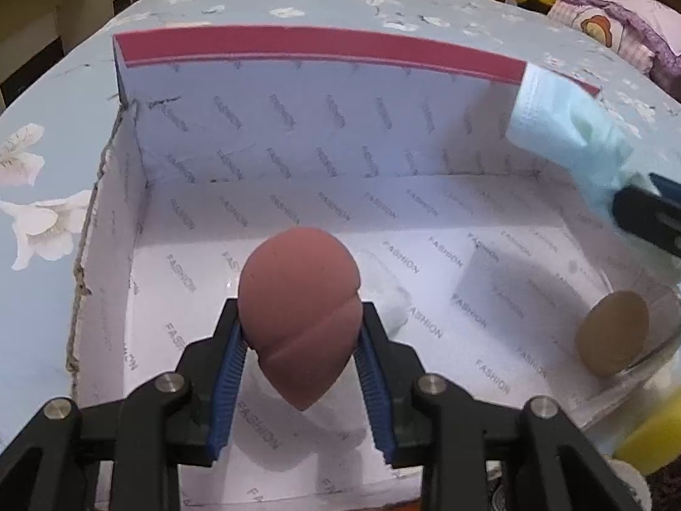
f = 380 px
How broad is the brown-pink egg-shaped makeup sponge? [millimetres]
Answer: 34 mm
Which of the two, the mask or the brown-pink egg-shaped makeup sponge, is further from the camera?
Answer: the mask
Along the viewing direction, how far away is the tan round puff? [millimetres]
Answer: 130 mm
